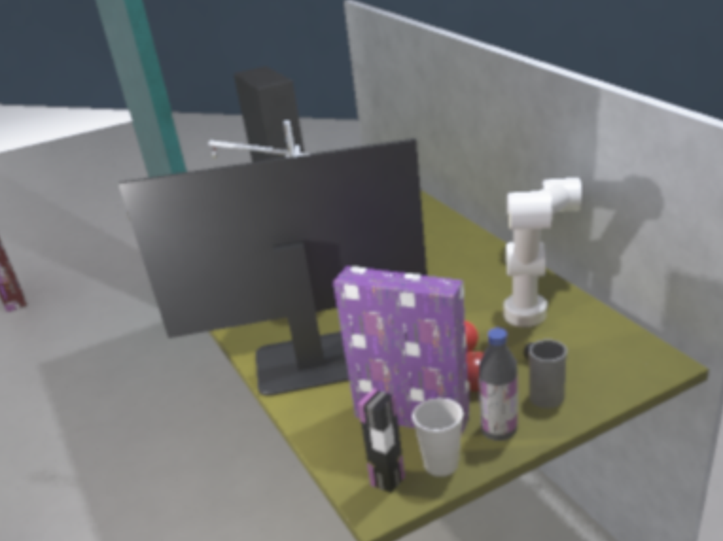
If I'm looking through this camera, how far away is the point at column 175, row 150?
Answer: about 2.72 metres
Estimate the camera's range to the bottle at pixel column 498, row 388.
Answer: about 1.27 metres
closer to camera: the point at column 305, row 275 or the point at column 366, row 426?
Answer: the point at column 366, row 426
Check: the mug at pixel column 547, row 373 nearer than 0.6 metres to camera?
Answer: no
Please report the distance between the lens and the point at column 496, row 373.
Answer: about 1.25 metres
